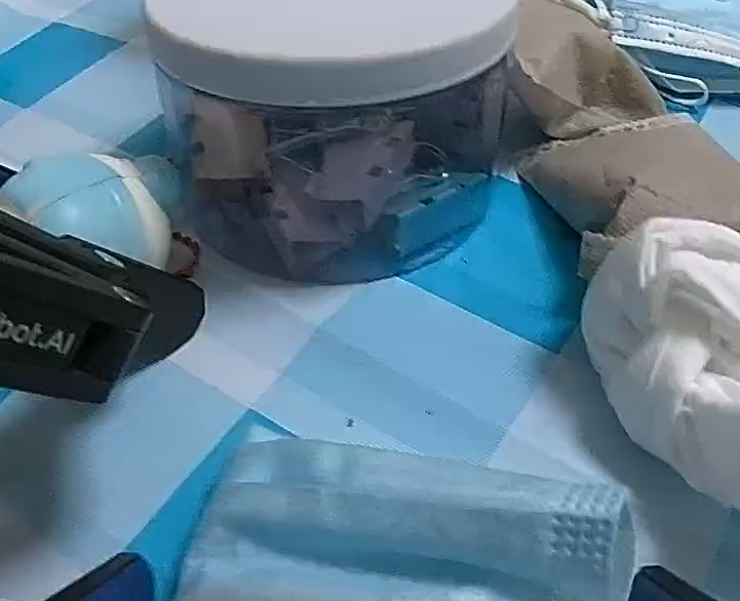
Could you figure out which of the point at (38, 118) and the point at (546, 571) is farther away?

the point at (38, 118)

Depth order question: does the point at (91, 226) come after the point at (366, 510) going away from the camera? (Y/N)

Y

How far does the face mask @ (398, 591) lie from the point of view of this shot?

roughly 119 mm

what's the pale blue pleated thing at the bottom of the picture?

it's a disposable face mask.

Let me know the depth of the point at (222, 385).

roughly 187 mm

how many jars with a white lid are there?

there's one jar with a white lid.

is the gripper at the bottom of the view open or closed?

it's open, with its two tips far apart at the bottom corners.

